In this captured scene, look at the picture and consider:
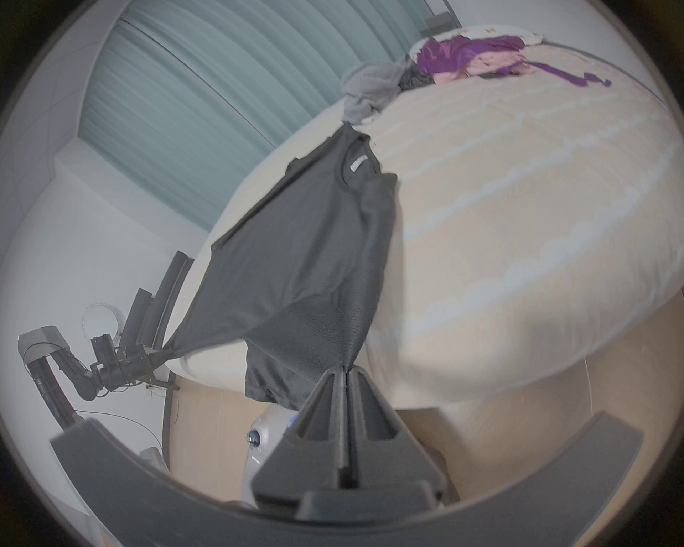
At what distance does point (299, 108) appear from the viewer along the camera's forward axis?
115.2 cm

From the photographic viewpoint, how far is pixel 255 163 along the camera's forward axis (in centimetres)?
151.4

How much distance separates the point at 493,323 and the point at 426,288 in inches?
1.88

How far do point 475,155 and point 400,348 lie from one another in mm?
199

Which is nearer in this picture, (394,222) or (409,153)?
(394,222)

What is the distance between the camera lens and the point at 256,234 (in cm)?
36.6

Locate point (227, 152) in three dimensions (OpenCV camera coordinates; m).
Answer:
(-1.079, -1.143, 1.389)

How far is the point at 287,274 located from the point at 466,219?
0.189 meters

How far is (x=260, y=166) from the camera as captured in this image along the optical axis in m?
1.126

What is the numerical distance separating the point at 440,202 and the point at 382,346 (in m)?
0.129

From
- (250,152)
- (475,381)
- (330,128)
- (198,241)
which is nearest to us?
(475,381)

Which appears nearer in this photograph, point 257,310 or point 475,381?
point 475,381

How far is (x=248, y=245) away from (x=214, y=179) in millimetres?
1937

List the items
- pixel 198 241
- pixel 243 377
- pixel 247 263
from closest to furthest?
pixel 243 377 → pixel 247 263 → pixel 198 241

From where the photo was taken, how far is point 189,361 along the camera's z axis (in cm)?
32.5

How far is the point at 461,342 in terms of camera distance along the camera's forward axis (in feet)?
0.301

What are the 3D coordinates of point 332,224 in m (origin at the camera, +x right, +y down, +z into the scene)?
(-0.010, -0.055, 0.206)

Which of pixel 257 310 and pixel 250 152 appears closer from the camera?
pixel 257 310

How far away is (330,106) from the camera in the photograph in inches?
45.44

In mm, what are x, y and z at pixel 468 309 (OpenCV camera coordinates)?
(76, 22, 96)

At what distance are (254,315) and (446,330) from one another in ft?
0.676

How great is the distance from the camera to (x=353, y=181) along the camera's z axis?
0.793ft

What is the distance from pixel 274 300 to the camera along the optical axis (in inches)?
7.93
